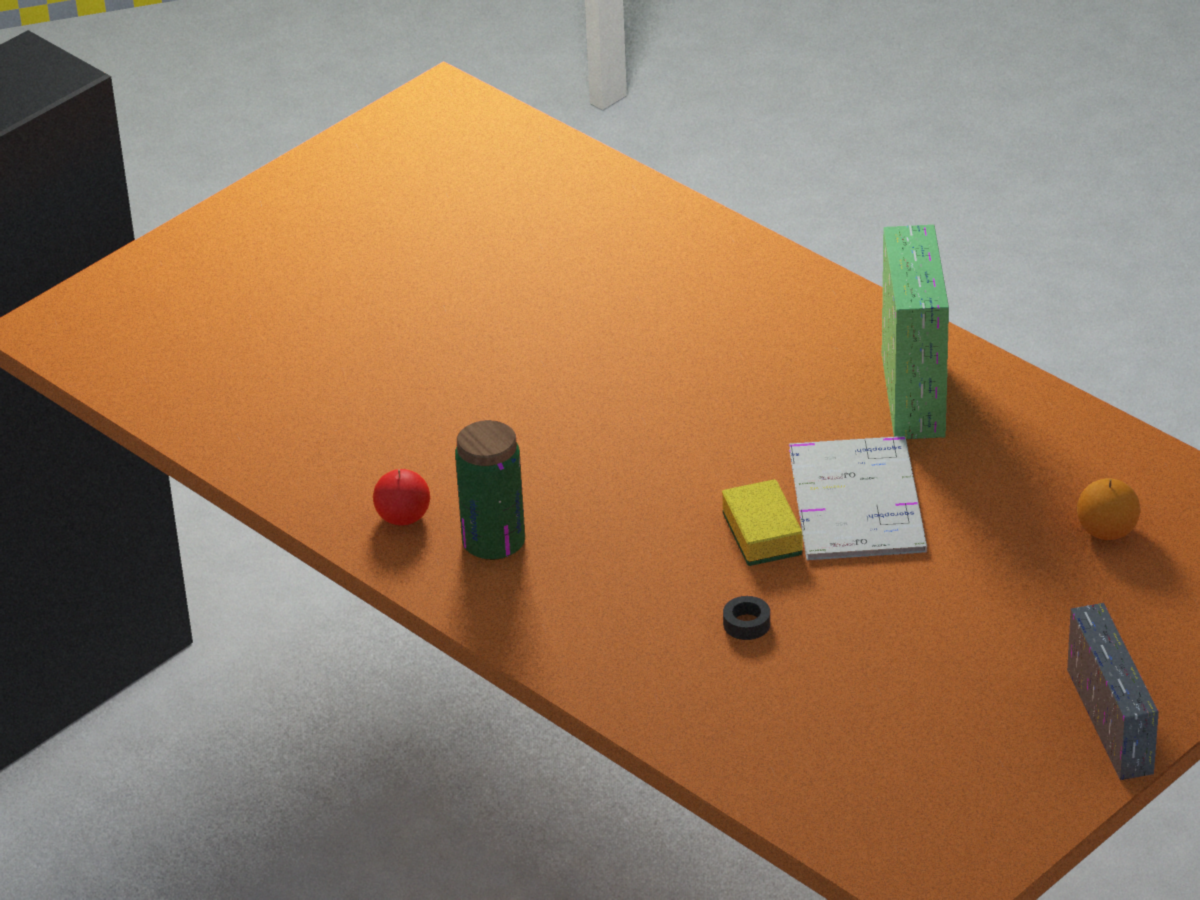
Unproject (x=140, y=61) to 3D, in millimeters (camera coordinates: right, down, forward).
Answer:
(-828, -700, 6598)

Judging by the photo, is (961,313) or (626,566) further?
(961,313)

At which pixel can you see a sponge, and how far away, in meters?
[762,522], 4.143 meters

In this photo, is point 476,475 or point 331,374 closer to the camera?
point 476,475

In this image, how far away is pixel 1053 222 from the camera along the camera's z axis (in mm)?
6107

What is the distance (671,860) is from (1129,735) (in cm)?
128.9

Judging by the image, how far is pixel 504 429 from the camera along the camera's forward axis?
4.10 meters

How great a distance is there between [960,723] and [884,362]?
0.62m

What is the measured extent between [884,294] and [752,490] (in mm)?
323

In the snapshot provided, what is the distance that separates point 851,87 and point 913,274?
7.396 feet

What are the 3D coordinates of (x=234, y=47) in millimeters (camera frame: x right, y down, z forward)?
(-661, -728, 6623)

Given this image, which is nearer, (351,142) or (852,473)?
(852,473)

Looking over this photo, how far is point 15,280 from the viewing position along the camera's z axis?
4.77 m

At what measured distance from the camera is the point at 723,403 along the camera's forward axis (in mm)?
4371

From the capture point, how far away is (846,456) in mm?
4269

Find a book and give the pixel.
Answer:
(857,498)

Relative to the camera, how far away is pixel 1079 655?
392.3 centimetres

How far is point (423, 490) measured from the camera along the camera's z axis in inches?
165.00

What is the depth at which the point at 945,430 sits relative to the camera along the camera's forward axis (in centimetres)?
429.7
